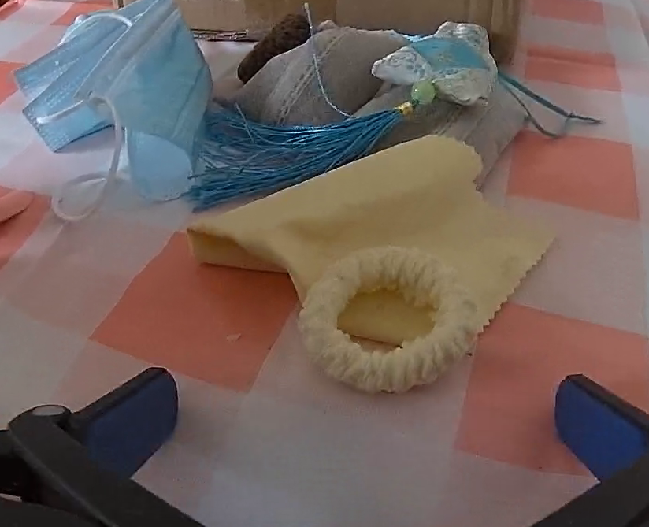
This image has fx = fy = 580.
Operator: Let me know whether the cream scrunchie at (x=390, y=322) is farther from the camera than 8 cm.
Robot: yes
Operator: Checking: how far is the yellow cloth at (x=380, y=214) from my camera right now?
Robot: approximately 18.7 cm
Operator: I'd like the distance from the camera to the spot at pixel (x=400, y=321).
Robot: approximately 16.9 cm
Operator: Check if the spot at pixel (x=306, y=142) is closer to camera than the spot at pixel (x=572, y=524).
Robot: no
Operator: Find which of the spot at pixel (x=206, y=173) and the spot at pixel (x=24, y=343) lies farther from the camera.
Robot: the spot at pixel (x=206, y=173)
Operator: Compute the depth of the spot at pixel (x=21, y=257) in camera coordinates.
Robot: approximately 19.9 cm
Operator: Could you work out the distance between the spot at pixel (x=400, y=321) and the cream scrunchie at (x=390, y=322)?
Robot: approximately 0.3 cm
